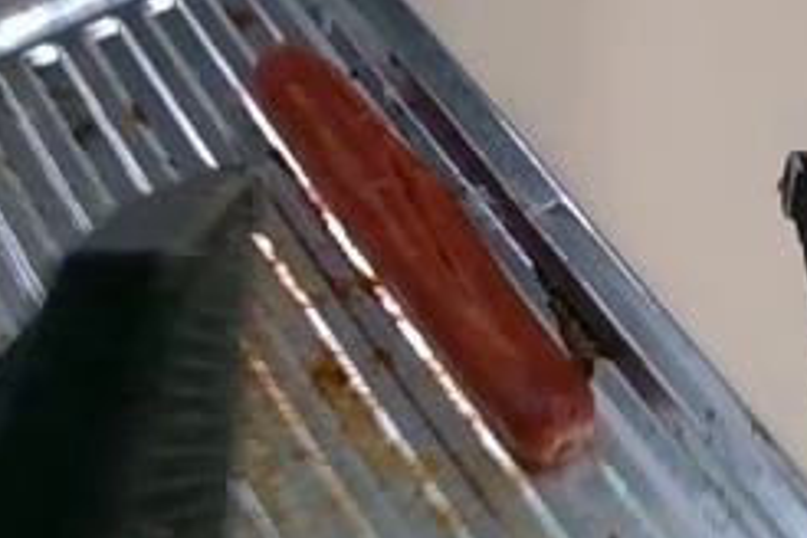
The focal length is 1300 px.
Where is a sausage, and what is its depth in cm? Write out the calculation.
Location: (418, 247)
Edge pixels: (275, 49), (581, 447)
Span in the image = √((581 - 275)² + (447 - 49)²) = 502 px
Real span ≈ 8.9 cm
Distance from the camera = focal length × real span / span in the image = 1300 × 8.9 / 502 = 23.0 cm
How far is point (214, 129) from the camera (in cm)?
23.1
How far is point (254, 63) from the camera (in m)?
0.238
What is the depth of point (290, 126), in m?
0.230
